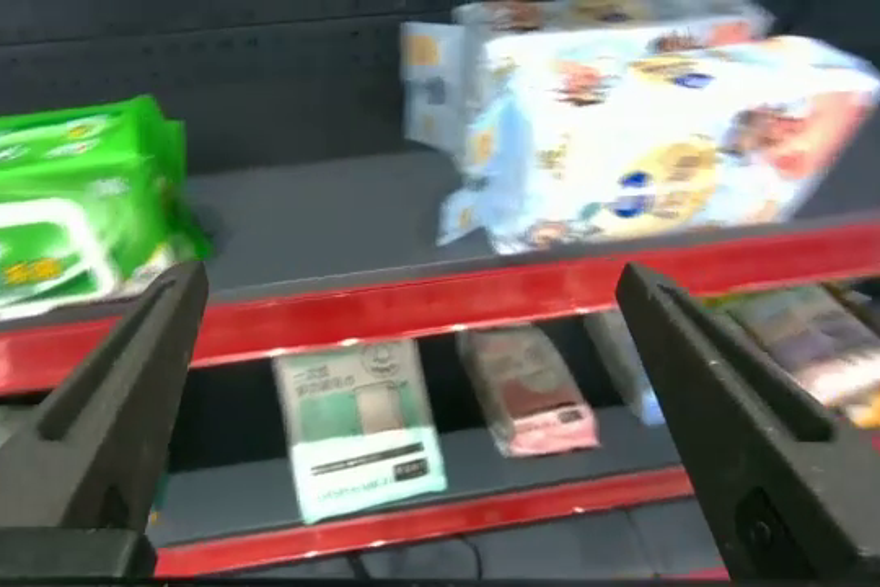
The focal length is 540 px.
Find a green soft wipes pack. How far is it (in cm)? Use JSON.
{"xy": [10, 204], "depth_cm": 26.2}
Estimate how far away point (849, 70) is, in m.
0.314
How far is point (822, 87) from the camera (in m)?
0.303
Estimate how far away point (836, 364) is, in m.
0.715
